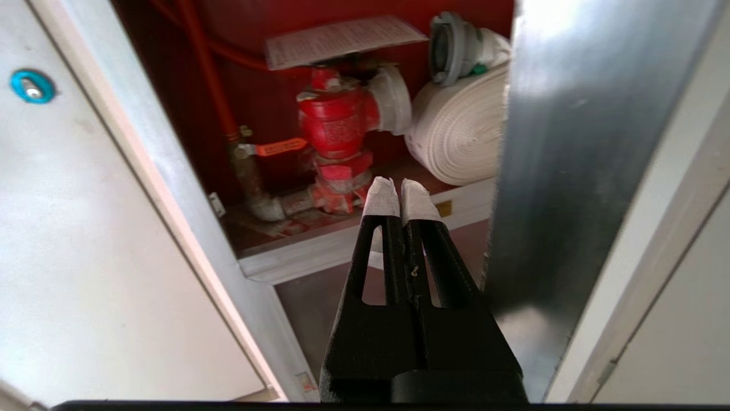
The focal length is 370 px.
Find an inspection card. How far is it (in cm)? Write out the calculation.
Position in the image: (341, 40)
Edges: (265, 55), (410, 25)
Span in pixels = √((410 − 265)² + (55 − 25)²) = 148 px
True span ≈ 19.6 cm
Distance = focal length × true span ÷ span in pixels = 370 × 19.6 ÷ 148 = 49.0 cm
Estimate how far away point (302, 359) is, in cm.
77.5
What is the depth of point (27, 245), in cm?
68.1
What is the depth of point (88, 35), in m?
0.351
